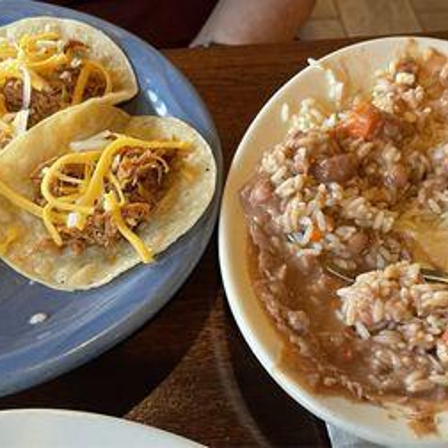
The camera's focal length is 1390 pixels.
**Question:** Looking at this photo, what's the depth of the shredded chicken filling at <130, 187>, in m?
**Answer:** Approximately 0.824 meters

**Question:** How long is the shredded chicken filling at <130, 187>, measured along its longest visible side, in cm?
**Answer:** Approximately 8.3 centimeters

